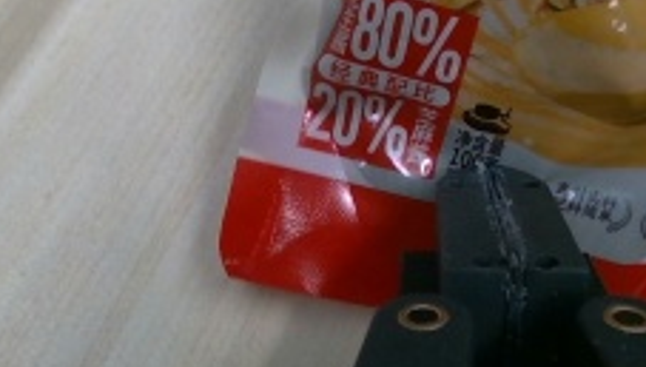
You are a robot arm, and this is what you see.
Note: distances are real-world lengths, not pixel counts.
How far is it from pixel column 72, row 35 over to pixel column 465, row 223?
0.088 m.
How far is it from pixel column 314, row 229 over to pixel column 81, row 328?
0.042 m.
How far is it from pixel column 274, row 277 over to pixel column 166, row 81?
0.045 m.
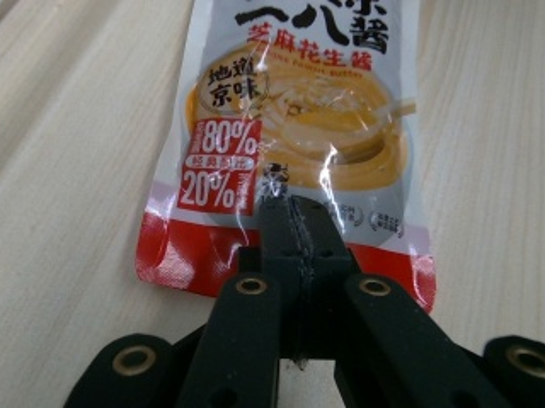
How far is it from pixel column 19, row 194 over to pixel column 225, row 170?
0.063 m.
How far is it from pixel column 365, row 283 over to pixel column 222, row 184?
0.054 m.
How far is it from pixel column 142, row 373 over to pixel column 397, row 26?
0.151 m.
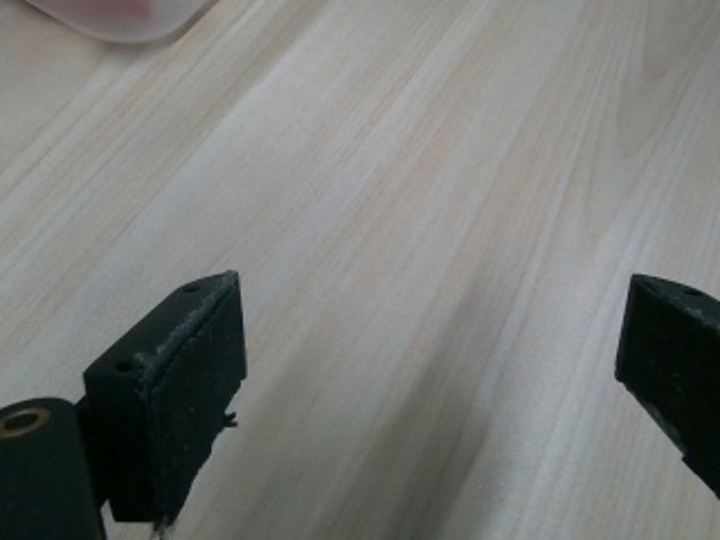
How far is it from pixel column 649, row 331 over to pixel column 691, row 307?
0.010 m.
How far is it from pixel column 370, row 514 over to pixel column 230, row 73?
0.138 m.
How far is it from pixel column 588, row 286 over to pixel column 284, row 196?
0.098 m.
